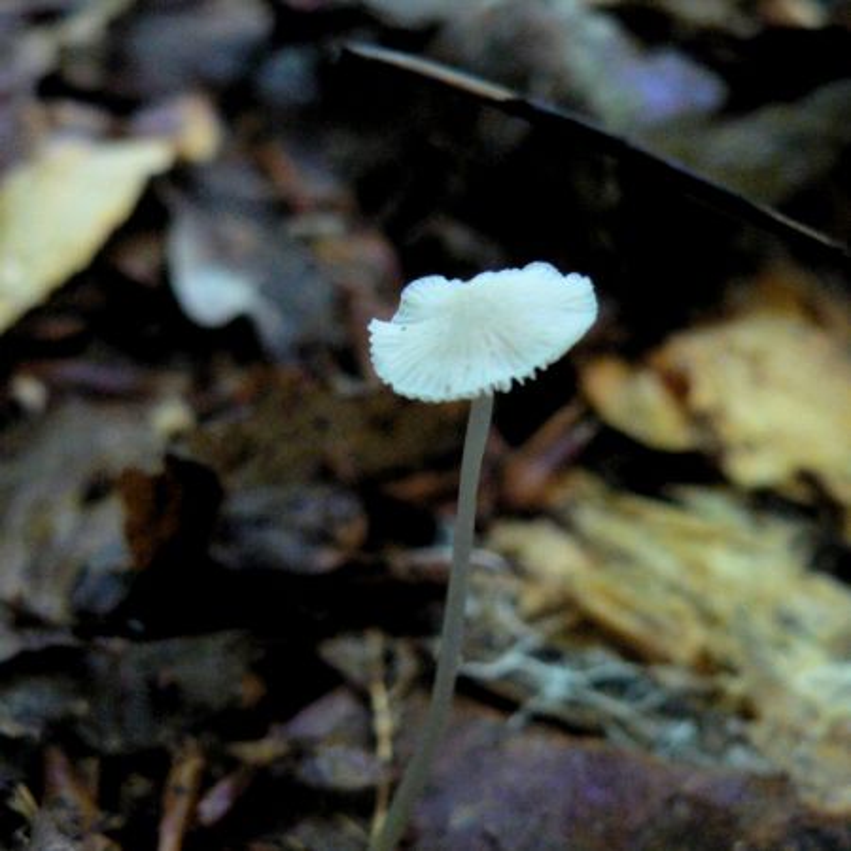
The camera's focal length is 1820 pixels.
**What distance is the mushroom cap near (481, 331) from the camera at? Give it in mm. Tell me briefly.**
About 117 mm.

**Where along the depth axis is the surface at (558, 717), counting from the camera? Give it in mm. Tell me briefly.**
Looks like 140 mm.

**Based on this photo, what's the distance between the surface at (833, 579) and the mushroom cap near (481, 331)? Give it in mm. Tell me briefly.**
approx 48 mm

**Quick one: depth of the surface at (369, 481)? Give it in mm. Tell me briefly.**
Maybe 159 mm.

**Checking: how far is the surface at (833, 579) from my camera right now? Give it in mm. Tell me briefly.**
The depth is 149 mm.

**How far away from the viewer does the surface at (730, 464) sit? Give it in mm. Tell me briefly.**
Maybe 158 mm.

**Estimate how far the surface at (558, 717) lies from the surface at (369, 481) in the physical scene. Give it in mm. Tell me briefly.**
Approximately 30 mm.

